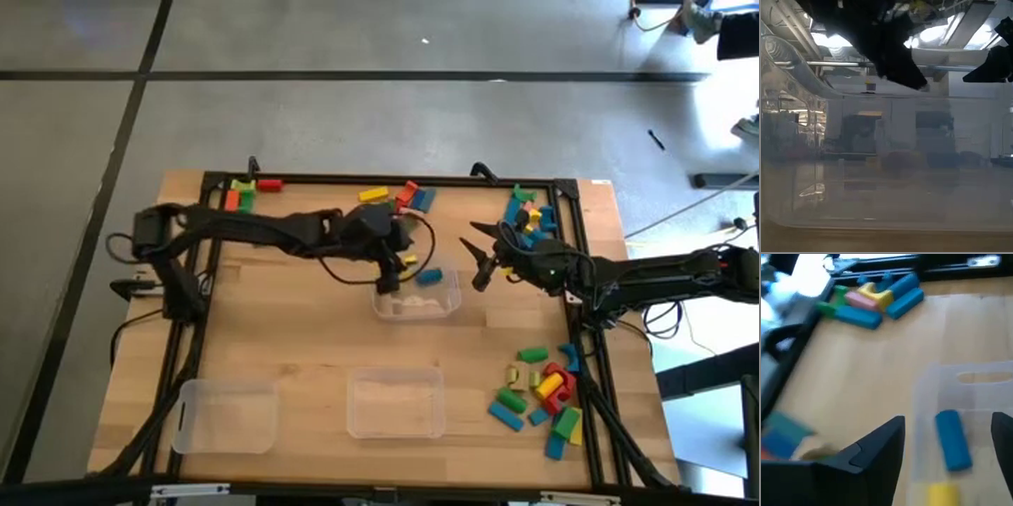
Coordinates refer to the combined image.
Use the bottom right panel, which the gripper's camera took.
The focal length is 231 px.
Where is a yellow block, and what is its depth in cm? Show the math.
Pixel: (939, 494)
Edges: (927, 496), (960, 496)
Size in pixels = 960 - 927 = 33 px
Actual size: about 3.0 cm
Depth = focal length * actual size / size in pixels = 231 * 3.0 / 33 = 21.0 cm
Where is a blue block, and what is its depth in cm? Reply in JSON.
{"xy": [954, 440], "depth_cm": 23.7}
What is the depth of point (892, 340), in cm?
37.7
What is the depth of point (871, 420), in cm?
30.3
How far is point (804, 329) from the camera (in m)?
0.405
